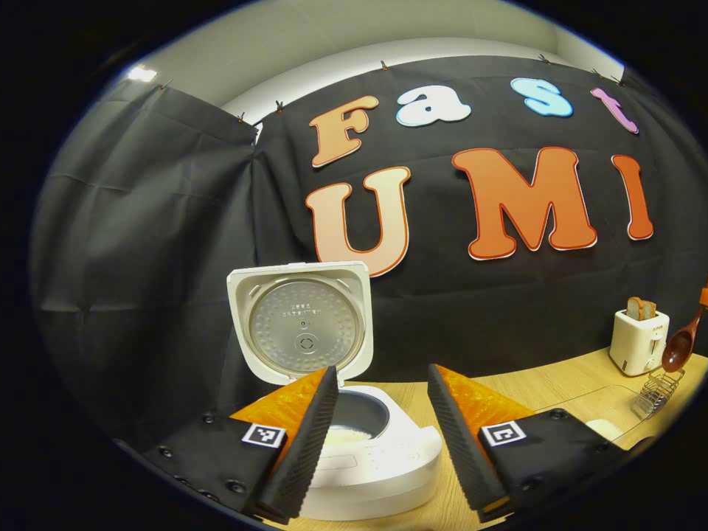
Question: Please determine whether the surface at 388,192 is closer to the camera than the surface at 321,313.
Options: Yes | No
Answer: No

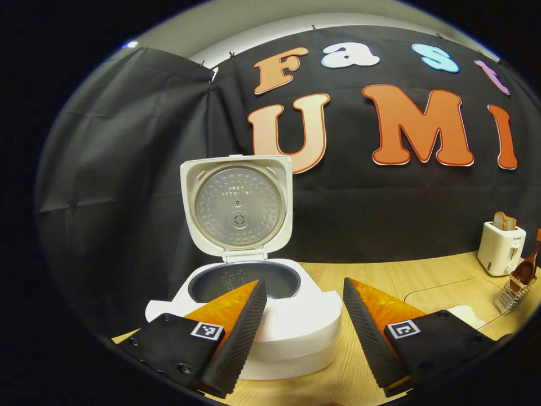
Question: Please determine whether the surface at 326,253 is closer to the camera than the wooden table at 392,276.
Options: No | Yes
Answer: No

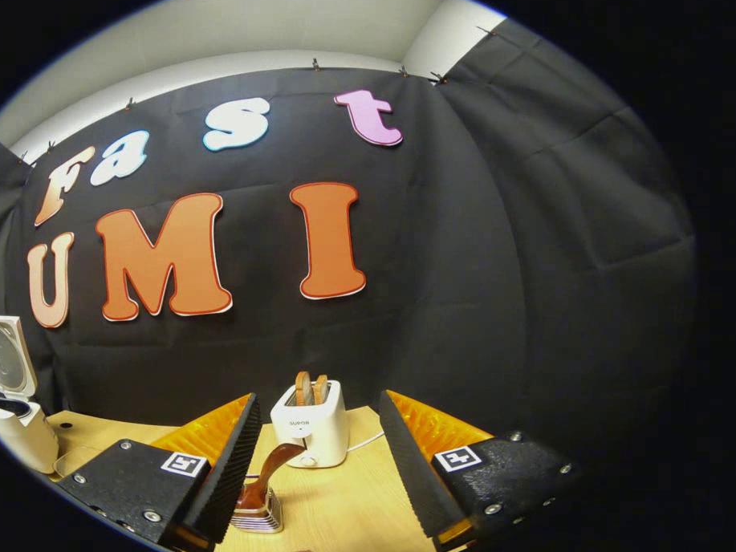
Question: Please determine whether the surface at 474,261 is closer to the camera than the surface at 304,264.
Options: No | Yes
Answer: No

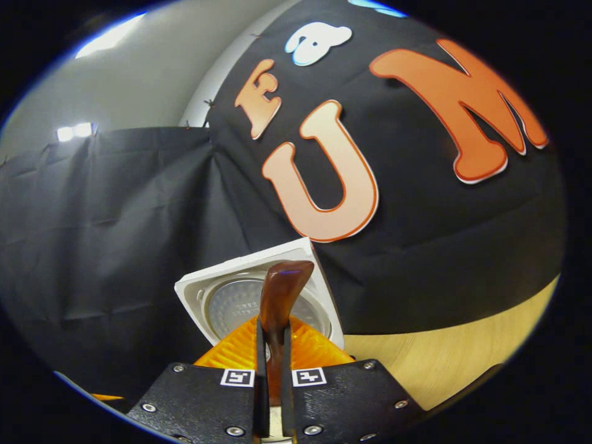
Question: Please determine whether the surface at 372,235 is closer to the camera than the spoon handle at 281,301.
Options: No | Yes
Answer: No

